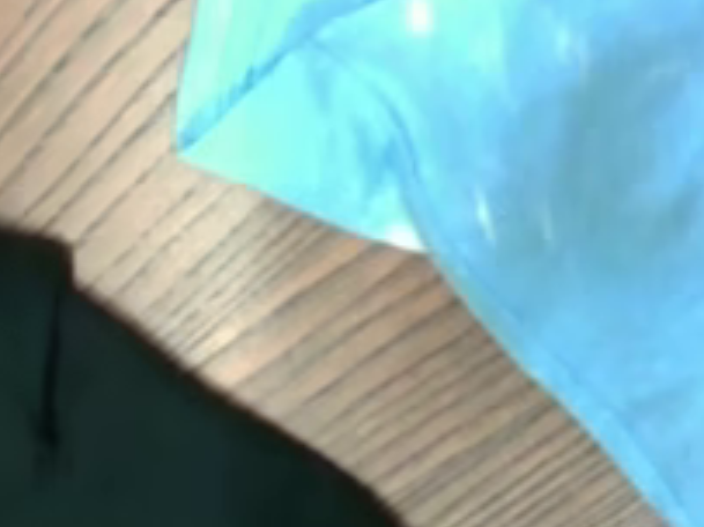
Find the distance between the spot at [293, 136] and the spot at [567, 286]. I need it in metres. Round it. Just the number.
0.09
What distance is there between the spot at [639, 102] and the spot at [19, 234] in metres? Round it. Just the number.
0.18
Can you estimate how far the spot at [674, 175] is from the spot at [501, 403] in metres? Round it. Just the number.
0.08
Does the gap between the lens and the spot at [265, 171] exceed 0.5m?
Nope.
